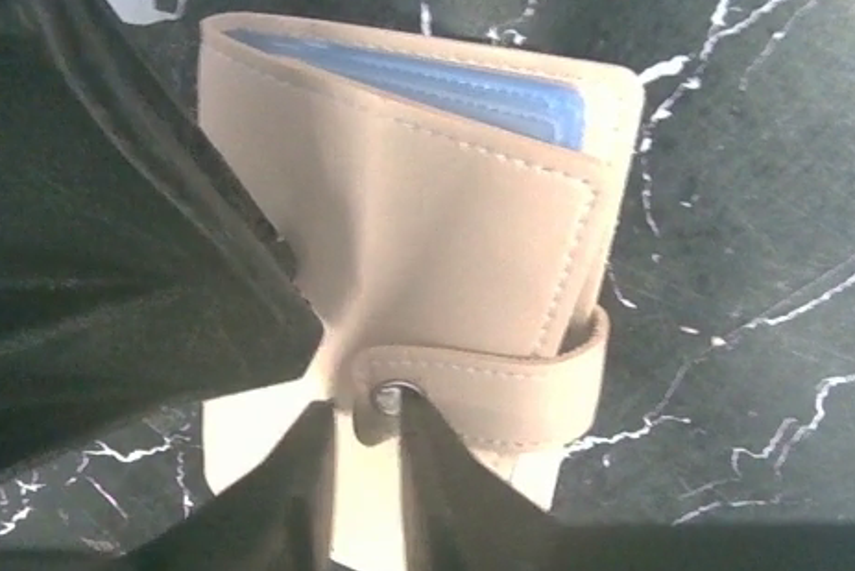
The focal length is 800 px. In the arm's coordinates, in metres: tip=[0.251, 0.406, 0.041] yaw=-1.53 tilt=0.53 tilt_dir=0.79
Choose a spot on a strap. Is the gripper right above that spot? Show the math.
Strap: at (517, 405)
Going straight down, the gripper lands at: (388, 339)
Gap right in the image ~ 0.032 m
Gap up in the image ~ 0.007 m (as if seen from straight overhead; perspective puts the point's pixel below the landing spot)
Image right, in the arm's axes = (cos(yaw), sin(yaw)) = (cos(-1.53), sin(-1.53)) = (0.041, -0.999)
Image up, in the arm's axes = (-sin(yaw), cos(yaw)) = (0.999, 0.041)
Move = gap right * image right + gap up * image up = 0.032 * (0.041, -0.999) + 0.007 * (0.999, 0.041) = (0.008, -0.032) m
New position = tip + move = (0.251, 0.406) + (0.008, -0.032) = (0.259, 0.374) m
Length of the move = sqrt(0.008**2 + (-0.032)**2) = 0.033 m
Lined up (within 0.02 m)? 0.033 >= 0.02, so no
